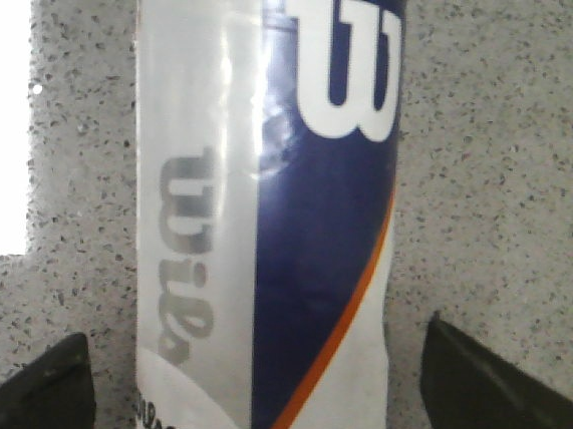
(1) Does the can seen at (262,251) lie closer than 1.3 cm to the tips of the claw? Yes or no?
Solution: No
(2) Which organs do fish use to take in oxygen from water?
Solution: Their gills
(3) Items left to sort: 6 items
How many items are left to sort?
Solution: There are 6 items left to sort.
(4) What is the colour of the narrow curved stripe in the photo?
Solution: The narrow curved stripe is orange.
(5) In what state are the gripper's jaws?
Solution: Open, held apart
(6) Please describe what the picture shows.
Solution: The picture shows a shiny navy and silver container with Wilson-style lettering on a speckled grey surface, with two dark gripper fingertips at the lower edge.
